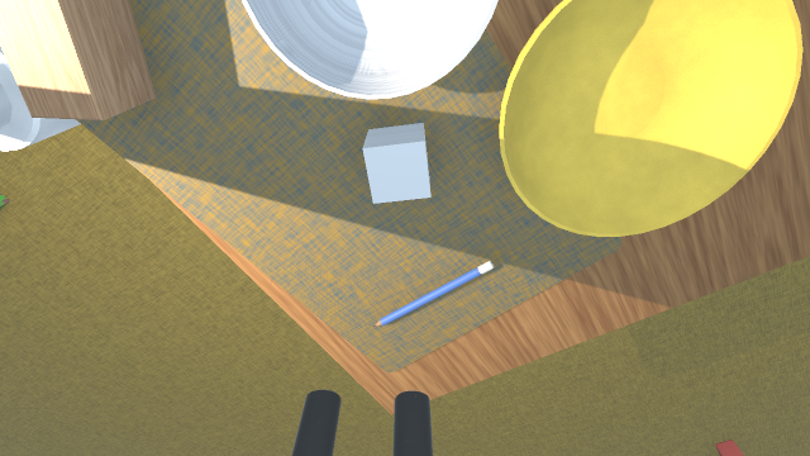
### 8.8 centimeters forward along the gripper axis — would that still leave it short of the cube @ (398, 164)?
yep

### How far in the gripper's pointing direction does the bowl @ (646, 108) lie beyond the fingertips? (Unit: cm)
23.3

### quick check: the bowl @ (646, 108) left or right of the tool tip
right

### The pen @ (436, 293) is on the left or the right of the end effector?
right

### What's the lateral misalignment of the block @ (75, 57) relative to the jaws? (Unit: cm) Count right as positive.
-18.7

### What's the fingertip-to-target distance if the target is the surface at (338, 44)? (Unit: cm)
24.1

